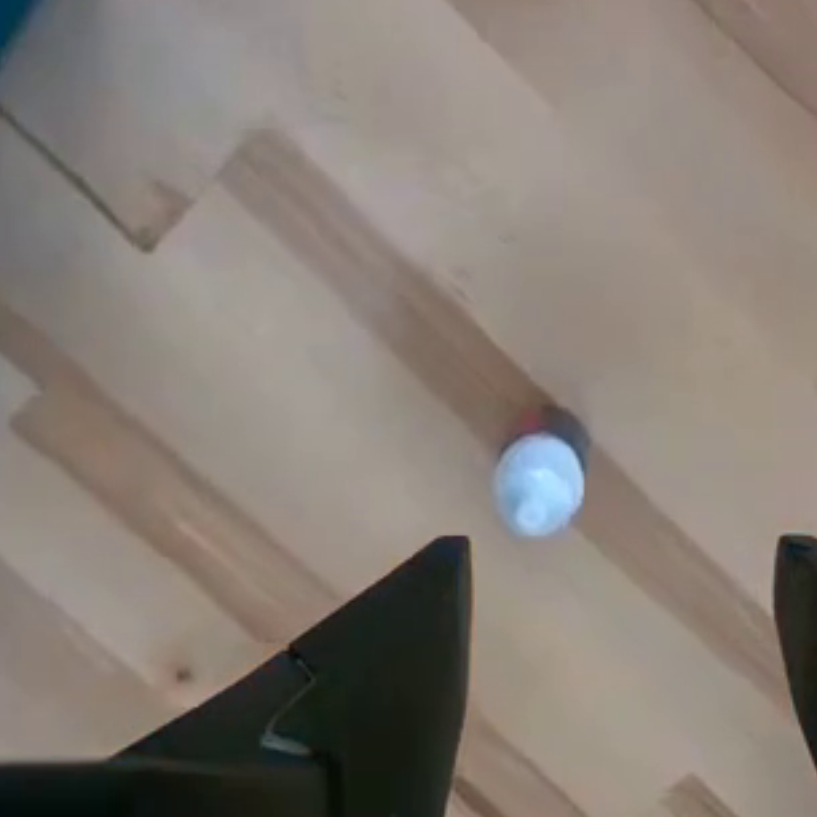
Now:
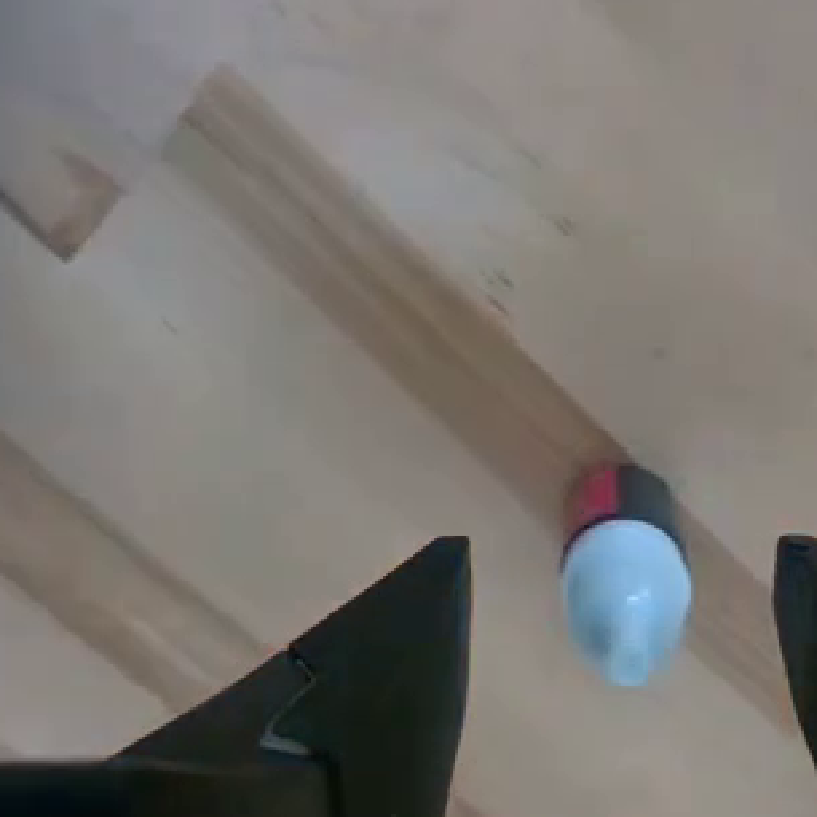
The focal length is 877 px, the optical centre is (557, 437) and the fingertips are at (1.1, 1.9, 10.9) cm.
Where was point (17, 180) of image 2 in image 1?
[115, 197]
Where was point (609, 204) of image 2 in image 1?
[540, 221]
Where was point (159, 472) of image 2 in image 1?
[208, 409]
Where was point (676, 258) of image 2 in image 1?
[587, 258]
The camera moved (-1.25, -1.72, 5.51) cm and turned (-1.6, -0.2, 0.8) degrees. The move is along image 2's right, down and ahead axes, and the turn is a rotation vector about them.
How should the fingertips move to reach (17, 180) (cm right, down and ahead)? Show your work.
Match in image 1: (115, 197)
Lens distortion: small
Without the rotation = (115, 197) rotated by (1.6, 0.2, -0.8) degrees = (112, 177)
Shift in x = 112 - 17 = 95 px
Pixels from centre = 112 - 557 = -445 px
Depth = (focal length * move right - pixels from centre * move ahead) / shift = (877 * (-1.25) - (-445) * 5.51) / 95 = (-1096.25 - (-2451.95)) / 95 = 1355.7 / 95 = 14.3 cm
Right of the camera ≈ -9.0 cm
Down from the camera ≈ -4.2 cm
From the fingertips = (right, down, depth) - fingertips = (-9.0, -4.2, 14.3) - (1.1, 1.9, 10.9) = (-10.1, -6.1, 3.4) cm
Would the fingertips close on that exact spot? no
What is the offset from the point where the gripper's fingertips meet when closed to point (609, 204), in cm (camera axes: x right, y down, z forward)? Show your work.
Match in image 1: (540, 221)
Lens distortion: small
Without the rotation = (540, 221) rotated by (1.6, 0.2, -0.8) degrees = (540, 195)
Shift in x = 540 - 609 = -69 px
Pixels from centre = 540 - 557 = -17 px
Depth = (focal length * move right - pixels from centre * move ahead) / shift = (877 * (-1.25) - (-17) * 5.51) / (-69) = (-1096.25 - (-93.67)) / (-69) = -1002.58 / (-69) = 14.5 cm
Right of the camera = (x - centre x) * depth / focal length = (609 - 557) * 14.5 / 877 = 0.9 cm
Down from the camera = (y - centre y) * depth / focal length = (204 - 437) * 14.5 / 877 = -3.9 cm
From the fingertips = (right, down, depth) - fingertips = (0.9, -3.9, 14.5) - (1.1, 1.9, 10.9) = (-0.2, -5.8, 3.6) cm
Would the fingertips close on that exact spot? no
